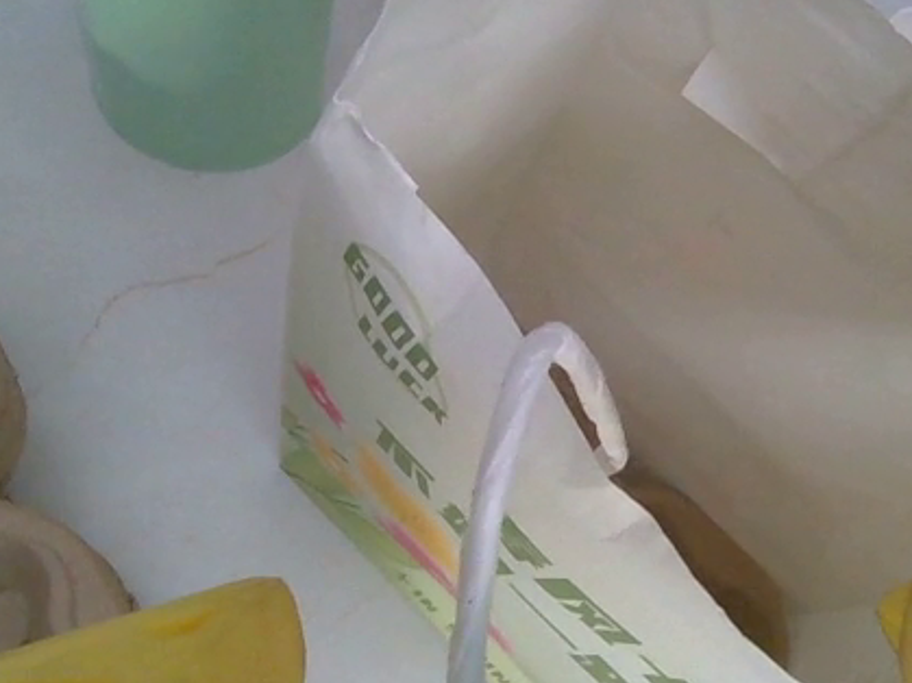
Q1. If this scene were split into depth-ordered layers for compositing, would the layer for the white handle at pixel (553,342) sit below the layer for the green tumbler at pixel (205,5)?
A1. No

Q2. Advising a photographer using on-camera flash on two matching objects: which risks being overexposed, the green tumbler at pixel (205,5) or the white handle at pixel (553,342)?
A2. The white handle

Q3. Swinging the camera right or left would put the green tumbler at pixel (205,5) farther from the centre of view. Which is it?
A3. Right

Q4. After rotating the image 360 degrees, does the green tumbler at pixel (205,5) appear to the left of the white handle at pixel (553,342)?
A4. Yes

